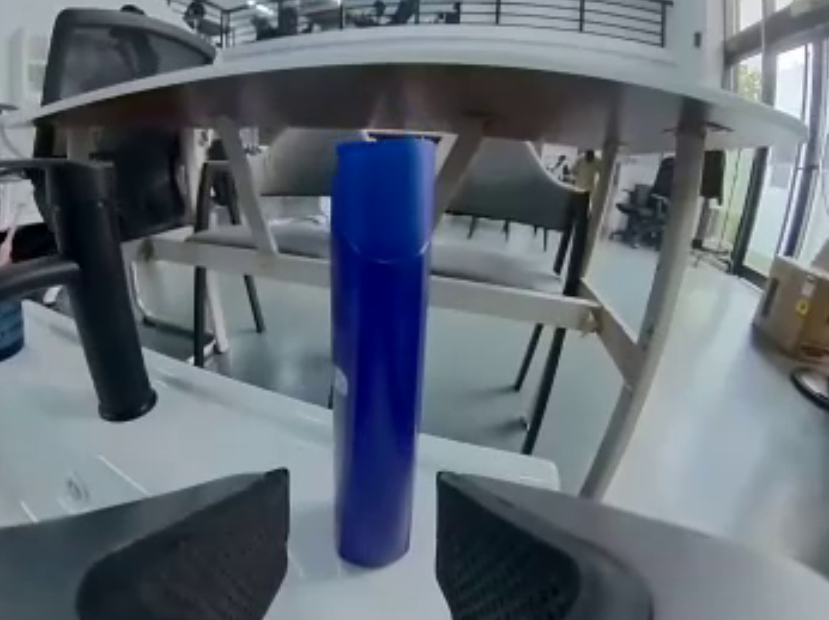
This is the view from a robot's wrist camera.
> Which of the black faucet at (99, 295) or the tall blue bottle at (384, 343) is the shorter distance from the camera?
tall blue bottle
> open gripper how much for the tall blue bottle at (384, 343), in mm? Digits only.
28
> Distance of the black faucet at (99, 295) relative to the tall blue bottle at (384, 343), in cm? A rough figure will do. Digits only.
19
